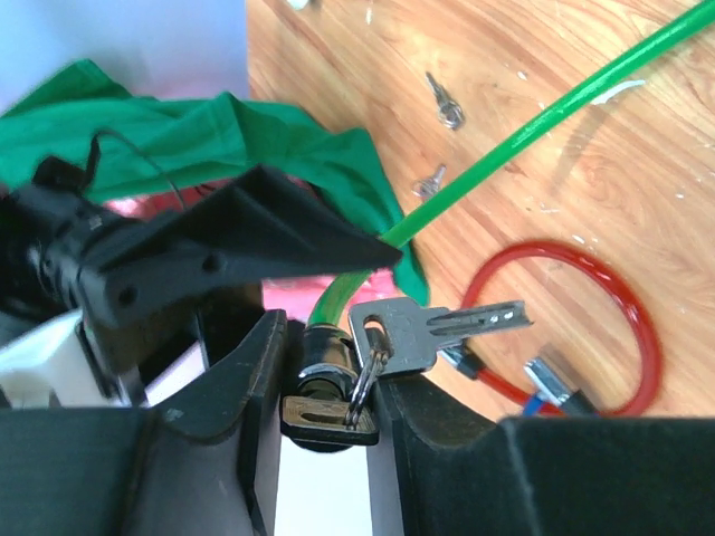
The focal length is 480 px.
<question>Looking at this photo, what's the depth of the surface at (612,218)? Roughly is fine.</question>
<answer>33 cm</answer>
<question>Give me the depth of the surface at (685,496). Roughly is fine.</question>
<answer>3 cm</answer>
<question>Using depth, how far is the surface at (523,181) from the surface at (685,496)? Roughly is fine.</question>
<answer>38 cm</answer>
